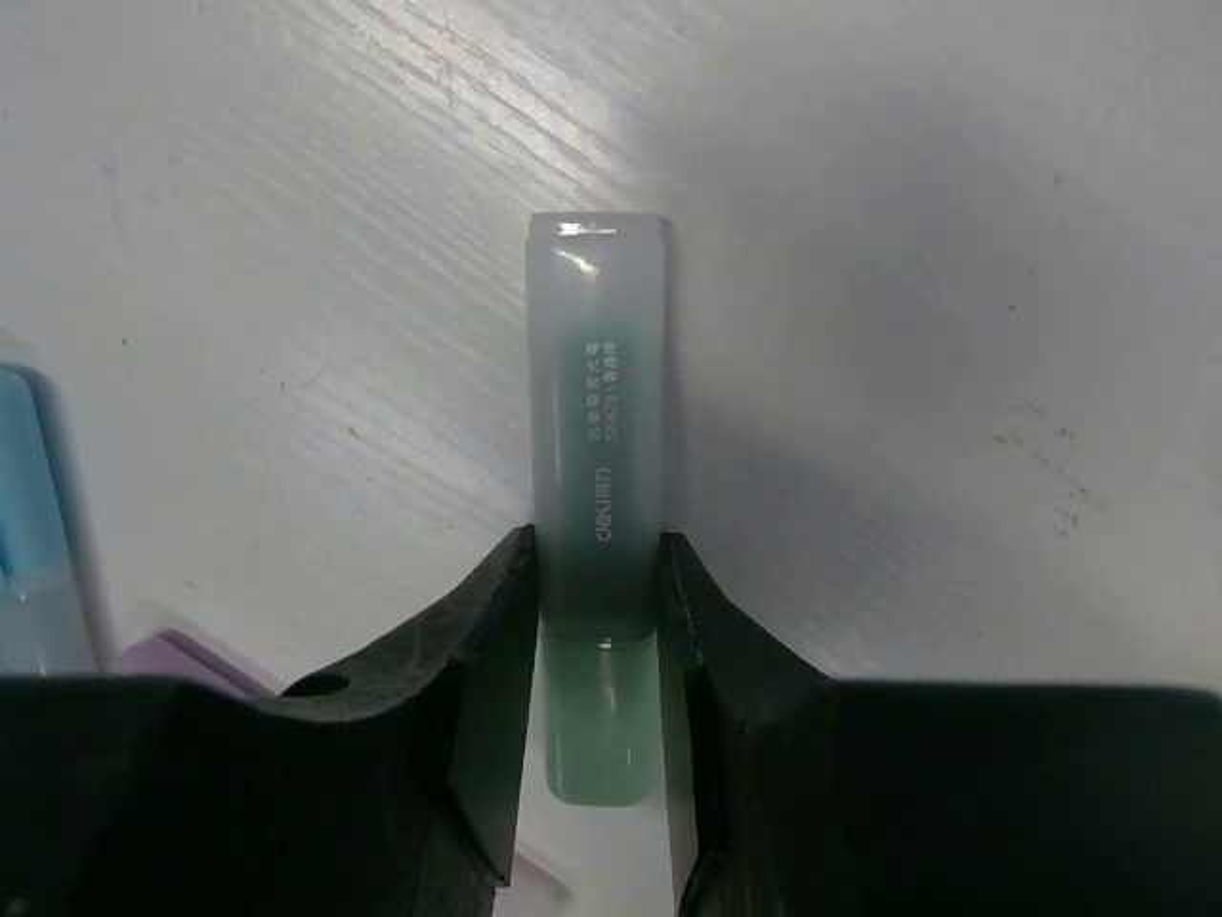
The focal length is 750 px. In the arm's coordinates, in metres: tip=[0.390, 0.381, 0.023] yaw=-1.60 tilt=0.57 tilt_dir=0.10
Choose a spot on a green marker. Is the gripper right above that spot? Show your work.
Green marker: at (598, 476)
Going straight down, the gripper lands at: (598, 549)
Offset right in the image ≈ 0.000 m
Offset up in the image ≈ 0.018 m
Image right, in the arm's axes = (cos(yaw), sin(yaw)) = (cos(-1.60), sin(-1.60)) = (-0.029, -1.000)
Image up, in the arm's axes = (-sin(yaw), cos(yaw)) = (1.000, -0.029)
Move = offset right × image right + offset up × image up = 0.000 × (-0.029, -1.000) + 0.018 × (1.000, -0.029) = (0.018, -0.001) m
New position = tip + move = (0.390, 0.381) + (0.018, -0.001) = (0.408, 0.380) m
Distance to move = √(0.018² + (-0.001)²) = 0.018 m
Lined up (within 0.02 m)? 0.018 < 0.02, so yes
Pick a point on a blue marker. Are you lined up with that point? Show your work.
Blue marker: at (31, 516)
Going straight down, the gripper lands at: (598, 549)
Offset right in the image ≈ -0.116 m
Offset up in the image ≈ 0.006 m
Image right, in the arm's axes = (cos(yaw), sin(yaw)) = (cos(-1.60), sin(-1.60)) = (-0.029, -1.000)
Image up, in the arm's axes = (-sin(yaw), cos(yaw)) = (1.000, -0.029)
Move = offset right × image right + offset up × image up = -0.116 × (-0.029, -1.000) + 0.006 × (1.000, -0.029) = (0.009, 0.116) m
New position = tip + move = (0.390, 0.381) + (0.009, 0.116) = (0.399, 0.497) m
Distance to move = √(0.009² + 0.116²) = 0.116 m
Lined up (within 0.02 m)? 0.116 ≥ 0.02, so no
